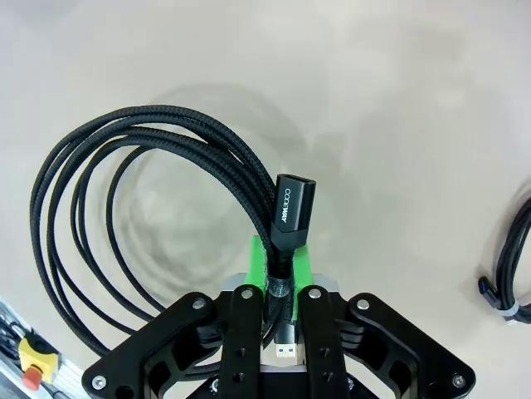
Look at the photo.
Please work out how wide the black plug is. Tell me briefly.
Looks like 1.6 cm.
